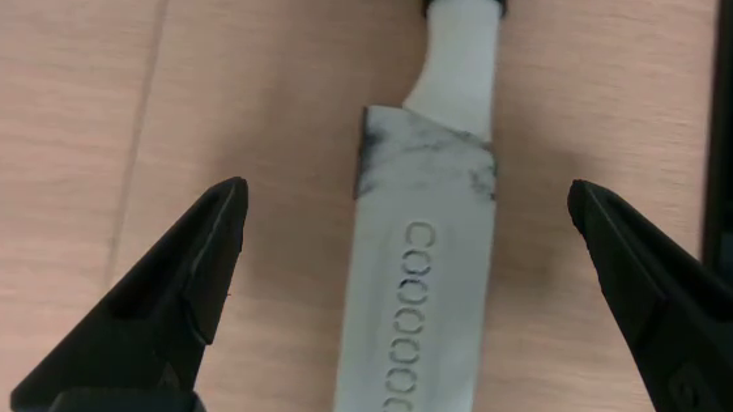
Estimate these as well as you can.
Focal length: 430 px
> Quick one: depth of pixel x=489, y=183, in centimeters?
Close to 14.7 centimeters.
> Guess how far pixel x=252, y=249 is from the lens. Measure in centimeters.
Around 15.9 centimeters.
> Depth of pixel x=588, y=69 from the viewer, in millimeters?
The camera is 163 millimeters from pixel x=588, y=69.
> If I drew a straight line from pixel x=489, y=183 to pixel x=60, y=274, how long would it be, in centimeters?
~16.0 centimeters
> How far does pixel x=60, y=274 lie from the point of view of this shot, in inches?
Its depth is about 6.3 inches.
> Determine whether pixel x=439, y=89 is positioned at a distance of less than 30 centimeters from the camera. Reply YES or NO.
YES.
